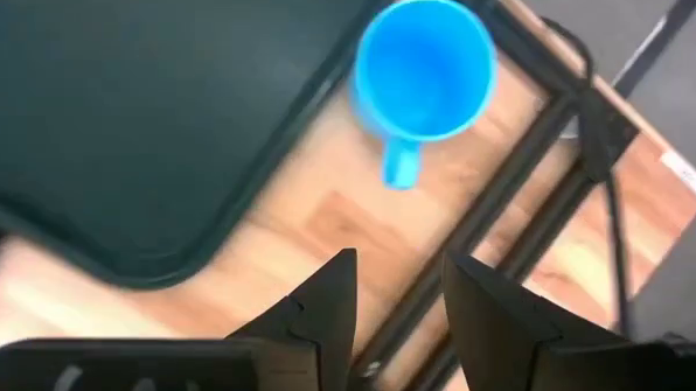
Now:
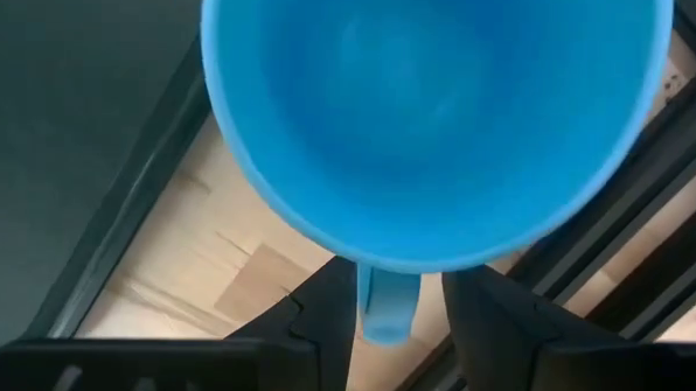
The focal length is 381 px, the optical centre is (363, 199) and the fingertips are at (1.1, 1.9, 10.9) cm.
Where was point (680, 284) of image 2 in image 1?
[555, 208]
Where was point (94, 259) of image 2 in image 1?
[234, 204]
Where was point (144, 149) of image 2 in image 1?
[277, 133]
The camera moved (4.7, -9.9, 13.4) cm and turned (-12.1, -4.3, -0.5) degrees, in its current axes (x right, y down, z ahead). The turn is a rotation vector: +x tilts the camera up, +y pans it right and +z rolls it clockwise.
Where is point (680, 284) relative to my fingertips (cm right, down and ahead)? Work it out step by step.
Match in image 1: (555, 208)
Lens distortion: small
With the camera's turn undone = (555, 208) rotated by (12.1, 4.3, 0.5) degrees = (596, 127)
Parallax in y = 127 - 284 = -157 px
Pixels from centre = 127 - 199 = -72 px
Depth = (focal length · move down - pixels from centre · move ahead) / parallax = (381 · (-9.9) - (-72) · 13.4) / (-157) = (-3771.9 - (-964.8)) / (-157) = -2807.1 / (-157) = 17.9 cm
Right of the camera ≈ 15.1 cm
Down from the camera ≈ 4.0 cm
Offset = (right, down, depth) - fingertips = (15.1, 4.0, 17.9) - (1.1, 1.9, 10.9) = (14.0, 2.1, 7.0) cm
Would the fingertips close on that exact spot? no
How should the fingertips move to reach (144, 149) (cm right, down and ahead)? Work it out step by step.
Match in image 1: (277, 133)
Lens distortion: small
With the camera's turn undone = (277, 133) rotated by (12.1, 4.3, 0.5) degrees = (303, 47)
Parallax in x = 303 - 144 = 159 px
Pixels from centre = 303 - 363 = -60 px
Depth = (focal length · move right - pixels from centre · move ahead) / parallax = (381 · 4.7 - (-60) · 13.4) / 159 = (1790.7 - (-804)) / 159 = 2594.7 / 159 = 16.3 cm
Right of the camera = (x - centre x) · depth / focal length = (144 - 363) · 16.3 / 381 = -9.4 cm
Down from the camera = (y - centre y) · depth / focal length = (149 - 199) · 16.3 / 381 = -2.1 cm
Offset = (right, down, depth) - fingertips = (-9.4, -2.1, 16.3) - (1.1, 1.9, 10.9) = (-10.5, -4.0, 5.4) cm
Would the fingertips close on that exact spot? no
